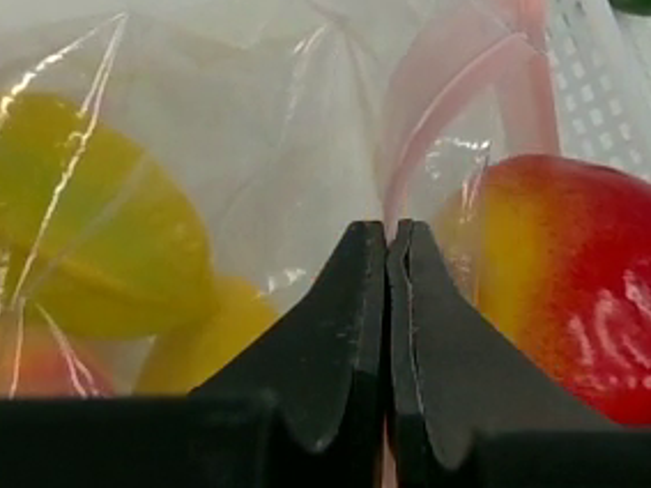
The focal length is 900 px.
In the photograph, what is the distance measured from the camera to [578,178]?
0.194 m

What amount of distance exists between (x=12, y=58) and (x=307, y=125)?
0.117 metres

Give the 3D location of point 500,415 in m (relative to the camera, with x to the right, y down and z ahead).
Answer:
(0.015, 0.014, 0.078)

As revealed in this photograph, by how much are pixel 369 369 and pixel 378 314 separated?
0.017 meters

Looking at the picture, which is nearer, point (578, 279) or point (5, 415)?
point (5, 415)

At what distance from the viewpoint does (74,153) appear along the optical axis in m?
0.278

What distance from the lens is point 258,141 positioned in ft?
1.187

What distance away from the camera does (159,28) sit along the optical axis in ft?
1.161

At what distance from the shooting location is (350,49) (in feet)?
1.286

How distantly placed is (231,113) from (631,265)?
0.697 ft

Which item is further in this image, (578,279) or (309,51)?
(309,51)

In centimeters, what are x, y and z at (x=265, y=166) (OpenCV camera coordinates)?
(-2.4, -3.1, 36.0)

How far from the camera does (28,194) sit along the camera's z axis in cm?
26.9

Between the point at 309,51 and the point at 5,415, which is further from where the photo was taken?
the point at 309,51

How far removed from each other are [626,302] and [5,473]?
0.527 feet

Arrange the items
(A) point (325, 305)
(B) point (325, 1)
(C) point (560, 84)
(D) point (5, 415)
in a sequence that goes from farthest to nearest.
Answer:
1. (B) point (325, 1)
2. (C) point (560, 84)
3. (A) point (325, 305)
4. (D) point (5, 415)

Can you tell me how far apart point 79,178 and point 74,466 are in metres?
0.253

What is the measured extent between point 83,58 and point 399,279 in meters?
0.249

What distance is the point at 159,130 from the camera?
0.342 meters

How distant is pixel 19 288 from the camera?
26.8 centimetres

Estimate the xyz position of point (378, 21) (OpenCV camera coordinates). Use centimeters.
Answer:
(2.4, -10.2, 40.6)

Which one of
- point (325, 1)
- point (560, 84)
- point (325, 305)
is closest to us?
point (325, 305)

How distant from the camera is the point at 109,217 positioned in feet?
0.911
